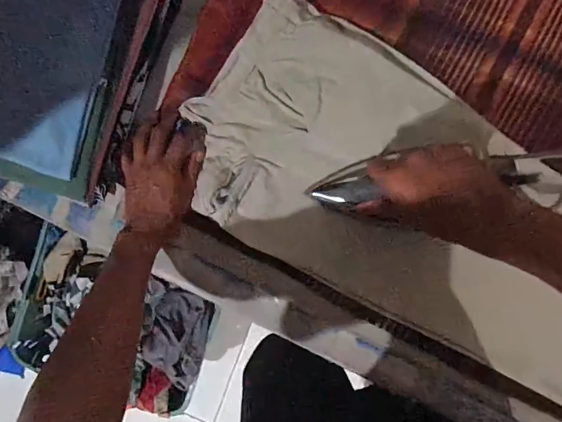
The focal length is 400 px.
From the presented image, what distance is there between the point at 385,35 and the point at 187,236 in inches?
14.67

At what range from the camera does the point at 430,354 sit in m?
0.524

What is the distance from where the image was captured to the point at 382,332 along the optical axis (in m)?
0.533

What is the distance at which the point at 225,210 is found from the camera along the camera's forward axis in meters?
0.518

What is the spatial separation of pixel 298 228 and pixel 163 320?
0.694 meters

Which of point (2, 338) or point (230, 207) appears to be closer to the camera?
point (230, 207)

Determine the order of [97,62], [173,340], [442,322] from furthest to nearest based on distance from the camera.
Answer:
[173,340] → [442,322] → [97,62]

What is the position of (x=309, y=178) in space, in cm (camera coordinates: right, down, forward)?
(3.5, -4.2, 53.2)

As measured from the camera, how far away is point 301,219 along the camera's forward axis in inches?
21.11

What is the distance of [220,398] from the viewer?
1338 millimetres

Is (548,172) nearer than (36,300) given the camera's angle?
Yes

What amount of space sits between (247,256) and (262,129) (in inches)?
6.78

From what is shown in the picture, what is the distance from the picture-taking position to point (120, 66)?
492 mm

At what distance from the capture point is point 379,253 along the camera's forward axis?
20.84 inches

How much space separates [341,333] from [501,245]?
0.240 metres

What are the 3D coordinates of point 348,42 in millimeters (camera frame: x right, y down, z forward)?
(83, -214, 526)

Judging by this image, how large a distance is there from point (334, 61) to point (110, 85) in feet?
0.943

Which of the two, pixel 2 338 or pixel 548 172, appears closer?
pixel 548 172

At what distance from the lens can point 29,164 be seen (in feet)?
1.494

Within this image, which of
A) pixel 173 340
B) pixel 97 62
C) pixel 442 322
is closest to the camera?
pixel 97 62

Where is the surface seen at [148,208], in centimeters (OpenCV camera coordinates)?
(-17.2, -0.3, 50.2)

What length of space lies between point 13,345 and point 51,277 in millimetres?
223

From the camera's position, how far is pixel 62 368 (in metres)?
0.339
